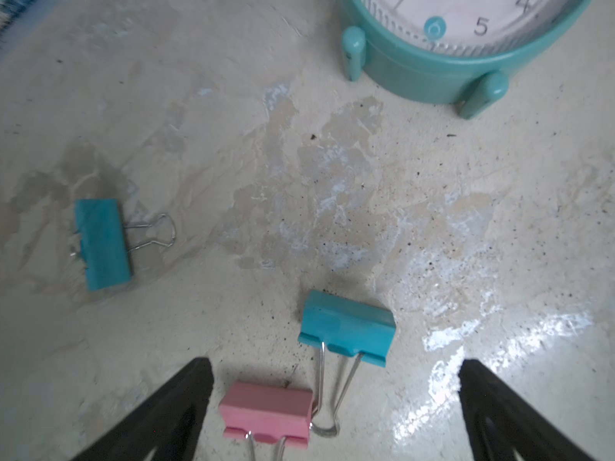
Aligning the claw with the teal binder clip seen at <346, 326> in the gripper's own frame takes 4mm to the right and 21mm down.
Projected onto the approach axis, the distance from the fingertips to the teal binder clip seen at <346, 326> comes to 39mm.
